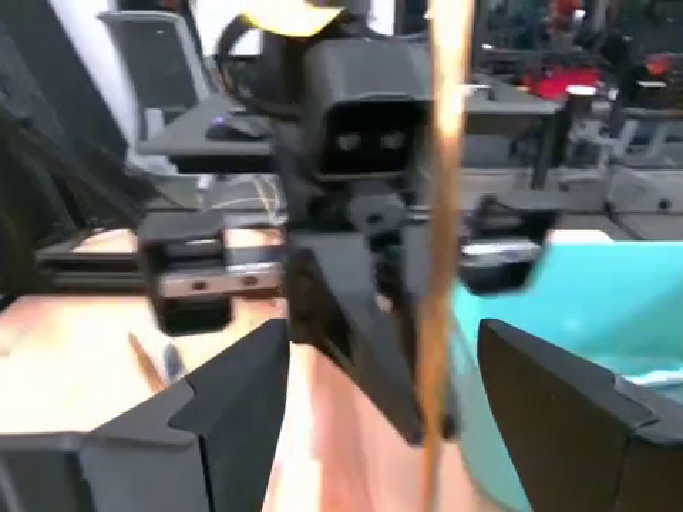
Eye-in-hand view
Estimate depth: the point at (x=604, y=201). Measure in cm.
302.8 centimetres
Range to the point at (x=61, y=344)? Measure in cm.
45.8 centimetres
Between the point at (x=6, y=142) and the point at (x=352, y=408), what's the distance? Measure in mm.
436 millimetres
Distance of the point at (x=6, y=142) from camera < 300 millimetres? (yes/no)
no
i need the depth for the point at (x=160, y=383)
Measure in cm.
41.3 centimetres
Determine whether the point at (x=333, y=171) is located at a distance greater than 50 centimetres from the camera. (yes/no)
no
